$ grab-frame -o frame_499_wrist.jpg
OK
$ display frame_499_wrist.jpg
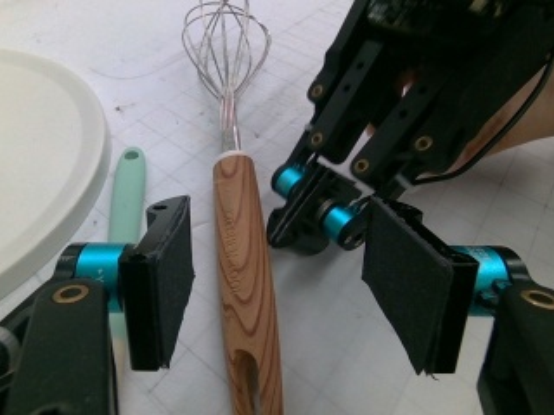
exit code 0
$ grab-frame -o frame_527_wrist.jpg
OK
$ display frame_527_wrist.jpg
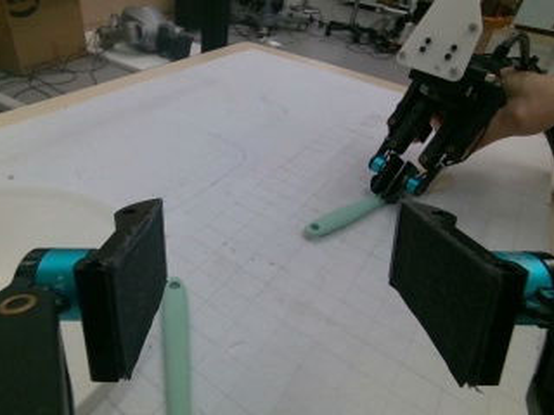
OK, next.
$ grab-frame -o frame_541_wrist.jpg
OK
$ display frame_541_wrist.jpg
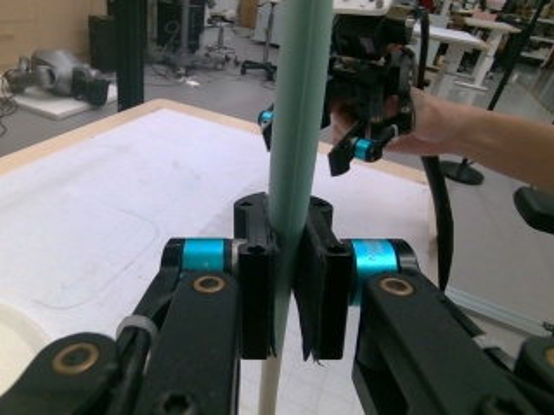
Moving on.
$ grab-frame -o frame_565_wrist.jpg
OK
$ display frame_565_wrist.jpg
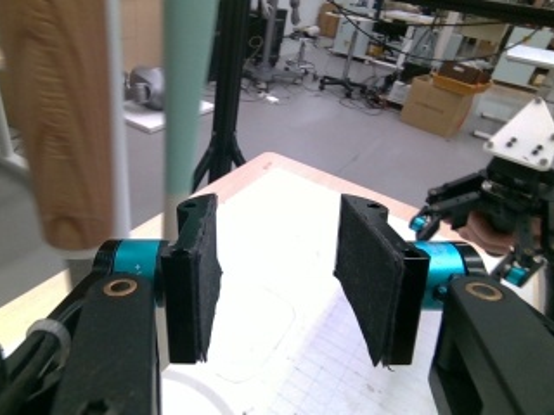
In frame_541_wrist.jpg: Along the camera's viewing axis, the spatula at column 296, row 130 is 8.2 centimetres out.
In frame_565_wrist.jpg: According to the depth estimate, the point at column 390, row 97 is 349.2 centimetres from the camera.
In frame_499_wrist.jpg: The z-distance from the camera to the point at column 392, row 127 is 14.0 centimetres.
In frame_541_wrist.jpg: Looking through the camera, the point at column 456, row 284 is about 150.6 centimetres away.
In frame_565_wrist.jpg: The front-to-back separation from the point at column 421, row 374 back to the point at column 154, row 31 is 257.2 centimetres.
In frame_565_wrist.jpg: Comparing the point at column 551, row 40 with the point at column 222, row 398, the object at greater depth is the point at column 551, row 40.
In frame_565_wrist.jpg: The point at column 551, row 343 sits 5.8 centimetres from the camera.
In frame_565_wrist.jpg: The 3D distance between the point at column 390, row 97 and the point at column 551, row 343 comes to 371.0 centimetres.
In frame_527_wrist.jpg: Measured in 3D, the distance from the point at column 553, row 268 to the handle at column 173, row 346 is 18.5 centimetres.
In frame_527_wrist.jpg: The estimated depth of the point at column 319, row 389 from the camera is 21.0 centimetres.
